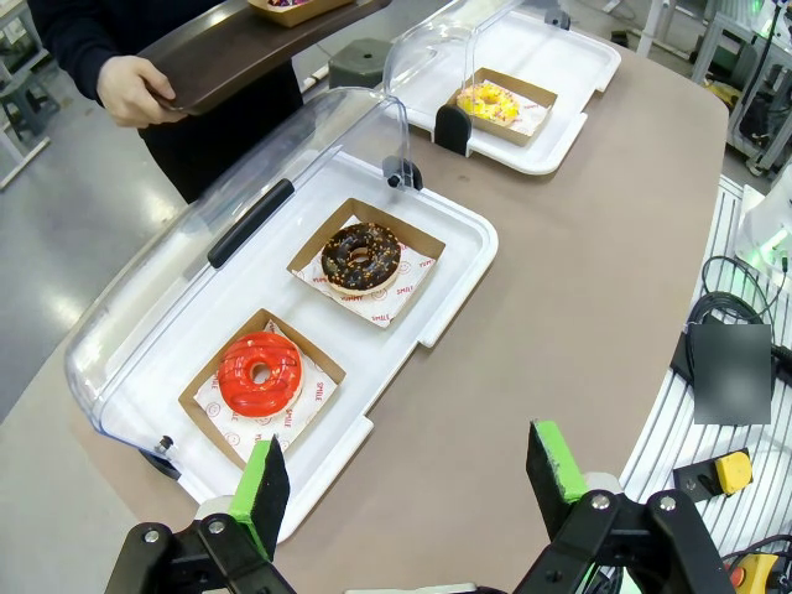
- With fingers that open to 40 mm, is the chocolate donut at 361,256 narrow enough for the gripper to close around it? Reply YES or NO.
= NO
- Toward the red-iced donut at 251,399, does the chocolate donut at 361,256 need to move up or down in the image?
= down
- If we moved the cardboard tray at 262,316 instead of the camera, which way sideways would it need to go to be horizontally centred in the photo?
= right
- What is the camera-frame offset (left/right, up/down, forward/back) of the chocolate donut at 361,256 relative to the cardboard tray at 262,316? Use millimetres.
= right by 109, up by 68 and forward by 31
